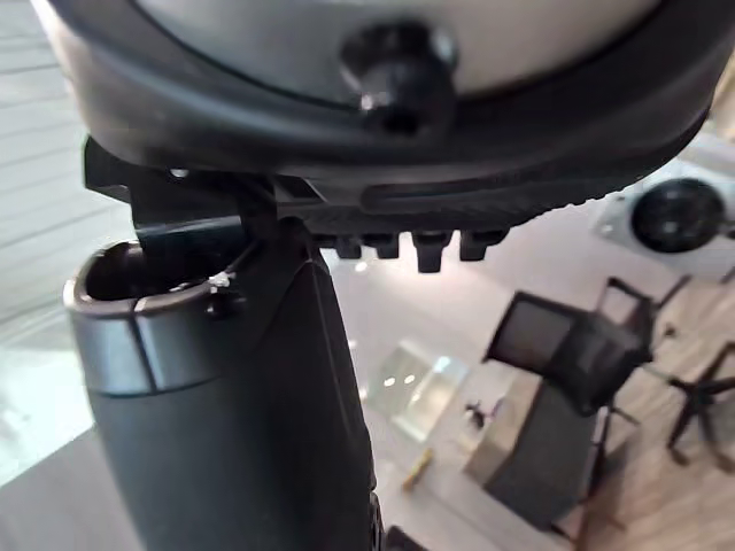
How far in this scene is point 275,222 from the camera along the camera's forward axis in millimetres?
65

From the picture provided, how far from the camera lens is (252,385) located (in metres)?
0.062

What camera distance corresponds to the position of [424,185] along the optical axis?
0.062m

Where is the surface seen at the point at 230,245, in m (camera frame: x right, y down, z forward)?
(-0.026, -0.006, 0.061)

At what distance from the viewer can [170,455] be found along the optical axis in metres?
0.061

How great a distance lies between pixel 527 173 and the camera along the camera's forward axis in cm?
6.1

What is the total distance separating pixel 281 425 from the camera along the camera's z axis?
66 mm

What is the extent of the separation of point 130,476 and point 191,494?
0.043 feet

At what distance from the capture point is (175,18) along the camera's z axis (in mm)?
41

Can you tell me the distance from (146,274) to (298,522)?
2.27 inches

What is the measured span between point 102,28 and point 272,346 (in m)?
0.051

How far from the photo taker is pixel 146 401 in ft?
0.195

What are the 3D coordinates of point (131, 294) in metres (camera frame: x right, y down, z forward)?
(-0.047, 0.003, 0.067)

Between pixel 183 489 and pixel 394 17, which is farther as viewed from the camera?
pixel 183 489

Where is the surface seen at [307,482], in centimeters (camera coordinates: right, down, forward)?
(-1.4, 4.1, 7.1)

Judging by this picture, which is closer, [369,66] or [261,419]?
[369,66]

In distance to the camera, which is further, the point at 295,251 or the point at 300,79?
the point at 295,251

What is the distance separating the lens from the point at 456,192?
6.5cm

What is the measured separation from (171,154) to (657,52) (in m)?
0.070

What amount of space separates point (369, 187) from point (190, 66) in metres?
0.030

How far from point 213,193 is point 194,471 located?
1.93 inches
